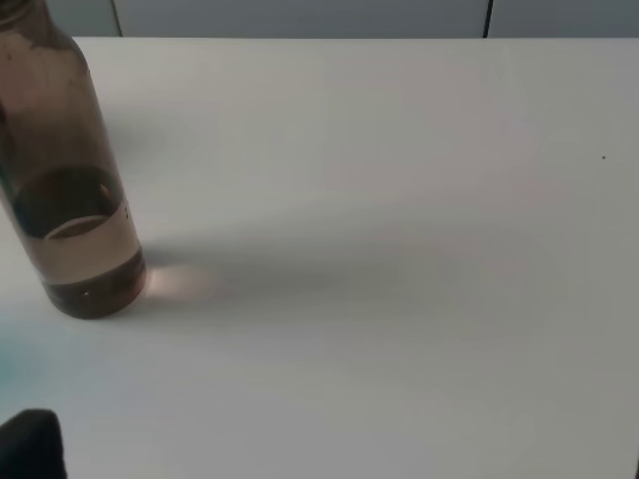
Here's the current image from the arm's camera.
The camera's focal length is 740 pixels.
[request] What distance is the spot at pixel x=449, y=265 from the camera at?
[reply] 48.1 cm.
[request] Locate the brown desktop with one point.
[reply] No brown desktop in view, so I can't say.
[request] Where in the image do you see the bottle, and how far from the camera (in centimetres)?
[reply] x=41, y=142, 35.8 cm
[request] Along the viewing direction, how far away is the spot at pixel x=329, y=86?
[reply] 61.1 cm.
